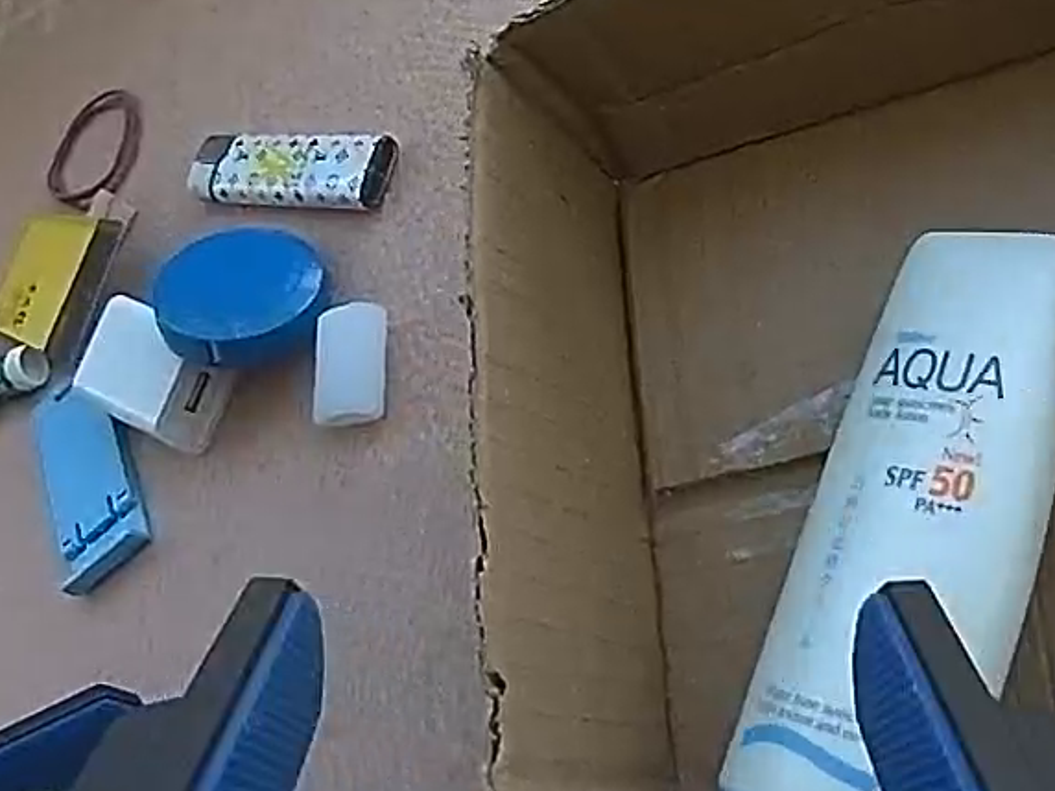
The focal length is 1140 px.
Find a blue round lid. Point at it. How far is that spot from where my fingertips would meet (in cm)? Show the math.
Where the fingertips would meet: at (591, 624), depth ≈ 12.9 cm
Blue round lid: at (233, 299), depth ≈ 30.2 cm
Forward = object depth - fingertip depth = 30.2 - 12.9 = 17.3 cm
Right of the fingertips ≈ -9.7 cm
Down from the fingertips ≈ -4.0 cm
Total distance = sqrt(forward^2 + right^2 + down^2) = sqrt(17.3^2 + (-9.7)^2 + (-4.0)^2) = 20.2 cm
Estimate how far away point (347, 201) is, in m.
0.322
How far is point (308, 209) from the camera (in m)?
0.337
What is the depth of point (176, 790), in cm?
8.0
